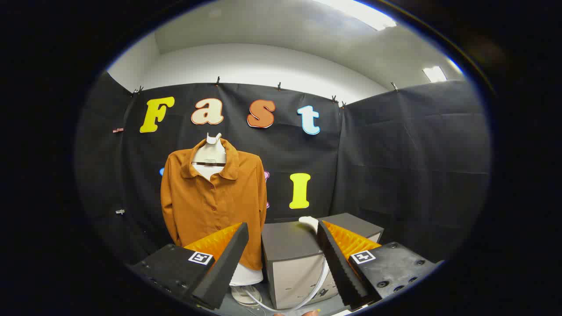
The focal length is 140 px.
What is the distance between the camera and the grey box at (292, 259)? ~36.0 cm
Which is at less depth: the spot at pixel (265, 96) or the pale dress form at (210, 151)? the pale dress form at (210, 151)
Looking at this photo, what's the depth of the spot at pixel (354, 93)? ~137.5 cm
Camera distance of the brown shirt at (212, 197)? ~47.8 cm
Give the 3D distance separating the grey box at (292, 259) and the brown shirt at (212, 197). ~37.6 cm
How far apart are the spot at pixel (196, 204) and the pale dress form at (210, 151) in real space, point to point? ~24.5 cm
